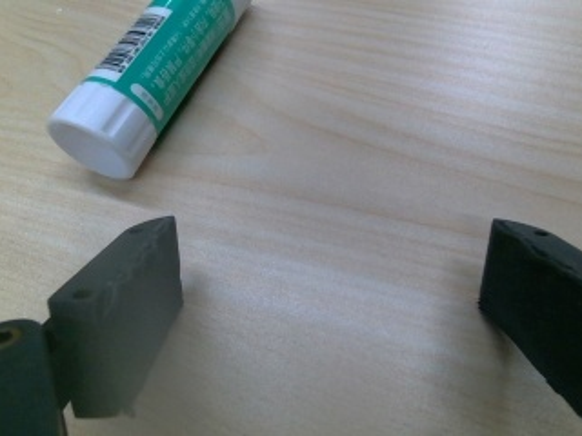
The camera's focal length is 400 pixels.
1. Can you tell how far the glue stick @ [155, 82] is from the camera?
About 4.6 in
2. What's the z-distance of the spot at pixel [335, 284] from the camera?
About 4.3 in
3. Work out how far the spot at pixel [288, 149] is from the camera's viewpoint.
About 5.1 in
